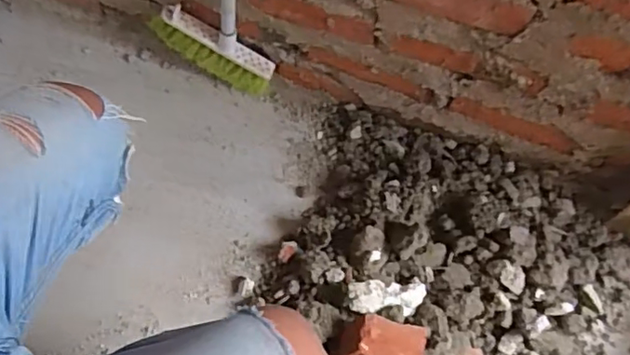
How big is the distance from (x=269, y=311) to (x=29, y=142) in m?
0.242

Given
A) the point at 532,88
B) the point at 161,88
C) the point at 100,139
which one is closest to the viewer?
the point at 100,139

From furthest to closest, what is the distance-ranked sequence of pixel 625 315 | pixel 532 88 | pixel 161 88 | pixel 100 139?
pixel 161 88
pixel 625 315
pixel 532 88
pixel 100 139

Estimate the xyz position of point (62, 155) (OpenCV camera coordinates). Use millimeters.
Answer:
(-216, -19, 482)

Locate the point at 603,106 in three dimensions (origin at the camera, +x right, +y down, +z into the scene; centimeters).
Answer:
(29.5, -7.2, 64.4)

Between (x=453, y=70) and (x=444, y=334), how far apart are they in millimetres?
298

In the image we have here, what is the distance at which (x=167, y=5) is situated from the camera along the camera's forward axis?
74.9cm

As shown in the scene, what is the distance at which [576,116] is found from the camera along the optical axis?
2.197 ft

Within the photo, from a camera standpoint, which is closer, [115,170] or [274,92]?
[115,170]

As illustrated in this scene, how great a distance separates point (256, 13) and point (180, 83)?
18.5 cm

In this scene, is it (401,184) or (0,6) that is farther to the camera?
(0,6)

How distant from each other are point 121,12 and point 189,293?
1.395 ft

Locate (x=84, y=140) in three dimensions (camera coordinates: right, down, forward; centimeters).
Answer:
(-20.5, -3.3, 50.1)

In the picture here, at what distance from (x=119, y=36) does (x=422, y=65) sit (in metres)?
0.453

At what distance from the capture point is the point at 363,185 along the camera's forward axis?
0.746m

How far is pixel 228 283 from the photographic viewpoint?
72.0 centimetres

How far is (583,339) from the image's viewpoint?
717 mm

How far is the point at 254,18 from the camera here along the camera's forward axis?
0.724 meters

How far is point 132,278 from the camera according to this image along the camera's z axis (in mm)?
715

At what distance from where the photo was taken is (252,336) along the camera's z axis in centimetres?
42.3

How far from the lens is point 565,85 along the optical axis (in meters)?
0.635

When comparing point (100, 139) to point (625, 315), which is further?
point (625, 315)

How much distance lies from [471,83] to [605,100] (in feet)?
0.436
